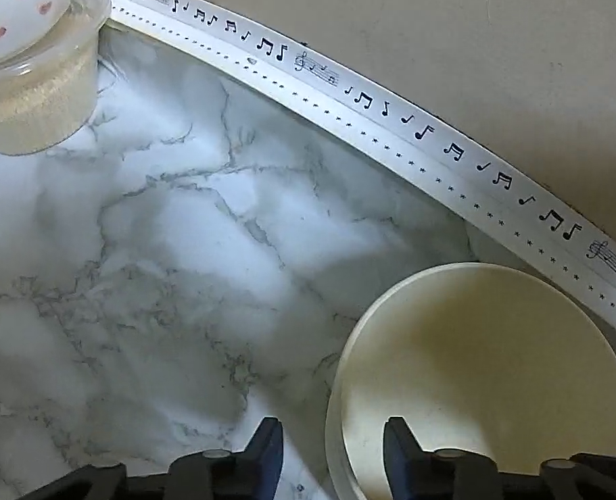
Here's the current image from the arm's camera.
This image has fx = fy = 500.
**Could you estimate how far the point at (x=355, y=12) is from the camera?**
about 19.2 centimeters

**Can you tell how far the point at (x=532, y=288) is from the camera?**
about 17.6 centimeters

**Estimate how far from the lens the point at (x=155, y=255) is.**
about 23.5 centimeters

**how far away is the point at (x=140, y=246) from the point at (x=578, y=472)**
about 20.9 centimeters

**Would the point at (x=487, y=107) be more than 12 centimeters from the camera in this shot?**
yes

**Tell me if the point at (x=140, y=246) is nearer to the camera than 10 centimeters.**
no

